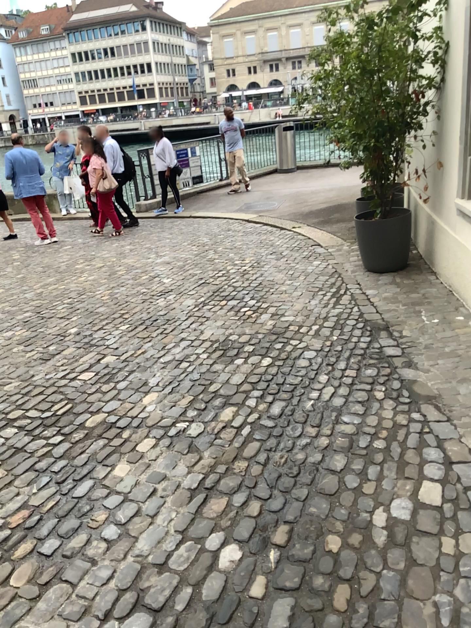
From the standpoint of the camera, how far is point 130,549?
2006 mm

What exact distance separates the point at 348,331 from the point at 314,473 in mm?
1669

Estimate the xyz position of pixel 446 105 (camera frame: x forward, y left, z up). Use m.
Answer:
(4.14, -1.69, 1.61)

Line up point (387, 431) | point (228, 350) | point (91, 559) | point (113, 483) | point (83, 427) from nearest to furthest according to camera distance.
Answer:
point (91, 559) → point (113, 483) → point (387, 431) → point (83, 427) → point (228, 350)

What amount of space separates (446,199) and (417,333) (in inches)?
53.4

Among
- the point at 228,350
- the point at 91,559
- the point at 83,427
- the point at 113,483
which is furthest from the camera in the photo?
the point at 228,350

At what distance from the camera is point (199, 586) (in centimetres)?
183

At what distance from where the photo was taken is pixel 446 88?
4098mm

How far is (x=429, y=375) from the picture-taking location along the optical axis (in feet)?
10.1

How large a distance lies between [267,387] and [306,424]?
18.4 inches

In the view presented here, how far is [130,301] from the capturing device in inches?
194

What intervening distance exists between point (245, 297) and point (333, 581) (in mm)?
3127

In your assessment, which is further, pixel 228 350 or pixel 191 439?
pixel 228 350

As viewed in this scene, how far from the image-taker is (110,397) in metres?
3.18

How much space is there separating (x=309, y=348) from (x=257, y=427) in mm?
1015

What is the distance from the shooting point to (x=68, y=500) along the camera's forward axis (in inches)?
90.8

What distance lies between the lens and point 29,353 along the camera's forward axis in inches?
156

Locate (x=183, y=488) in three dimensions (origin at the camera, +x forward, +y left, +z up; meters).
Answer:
(2.32, 0.23, -0.81)

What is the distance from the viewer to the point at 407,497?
2.14 m

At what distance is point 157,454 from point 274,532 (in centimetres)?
79

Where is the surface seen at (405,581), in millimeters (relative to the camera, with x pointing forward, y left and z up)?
(1771, -581, -936)

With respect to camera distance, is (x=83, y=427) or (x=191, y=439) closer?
(x=191, y=439)
